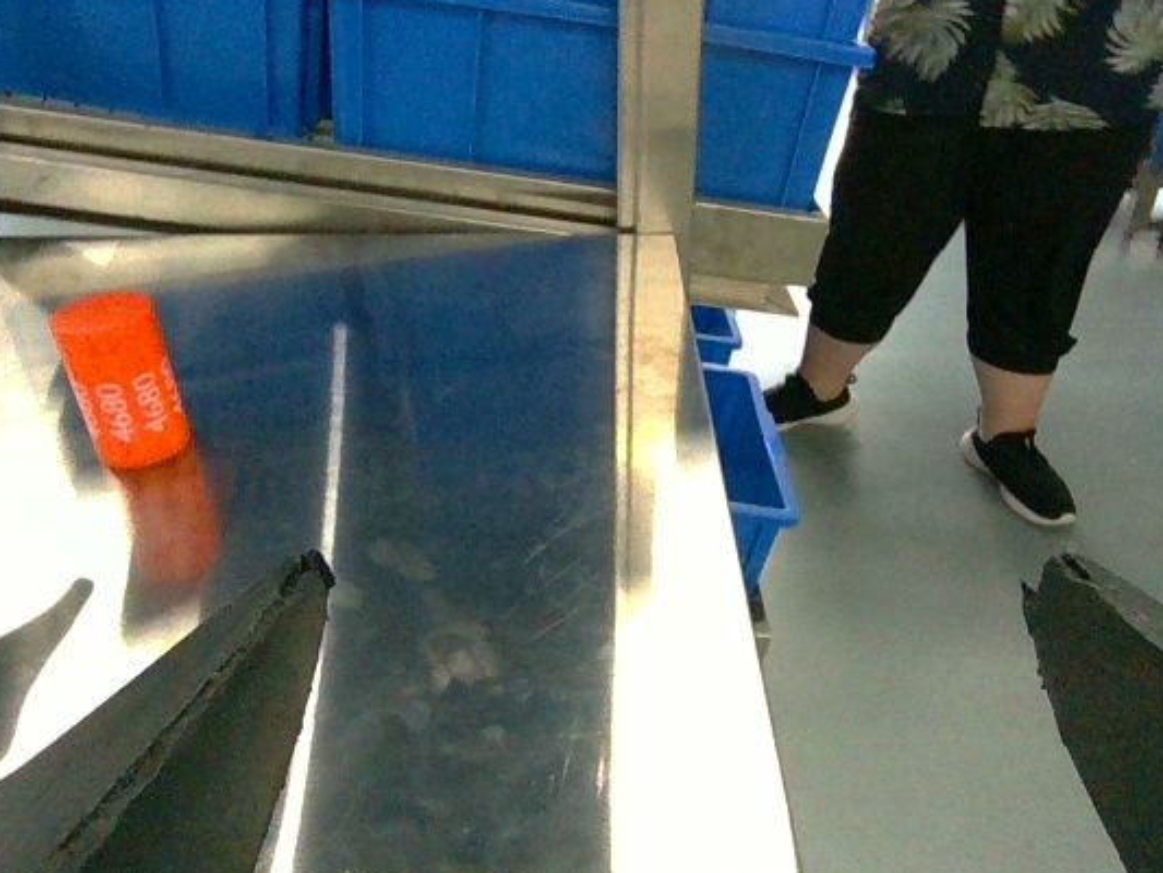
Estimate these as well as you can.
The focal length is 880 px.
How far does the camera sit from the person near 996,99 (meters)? About 1.348 meters.
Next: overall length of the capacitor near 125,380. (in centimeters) About 9.5 centimeters.
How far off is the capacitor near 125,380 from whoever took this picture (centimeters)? About 43.9 centimeters.
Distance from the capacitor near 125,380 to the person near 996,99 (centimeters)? About 132.4 centimeters.
